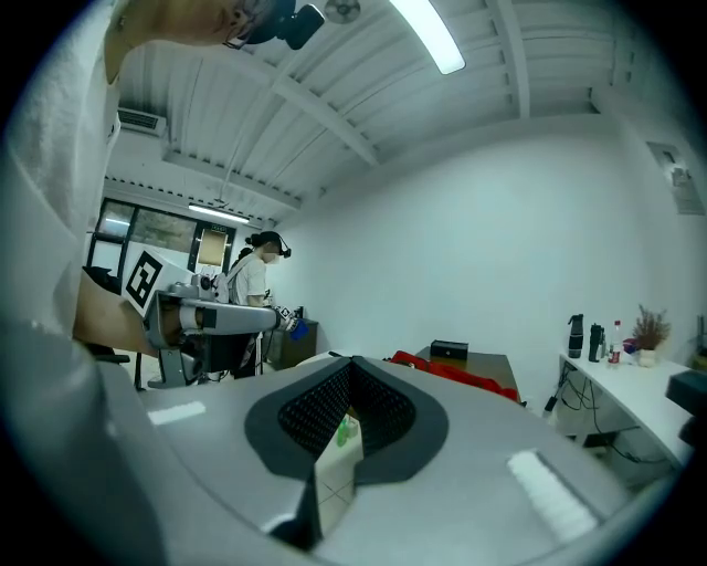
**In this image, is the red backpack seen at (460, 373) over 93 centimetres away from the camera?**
No

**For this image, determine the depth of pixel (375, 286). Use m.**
That's 1.639 metres.

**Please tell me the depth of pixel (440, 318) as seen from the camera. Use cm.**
About 119.0 centimetres.

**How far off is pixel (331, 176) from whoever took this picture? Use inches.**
90.3 inches.

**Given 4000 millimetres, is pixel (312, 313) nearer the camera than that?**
Yes

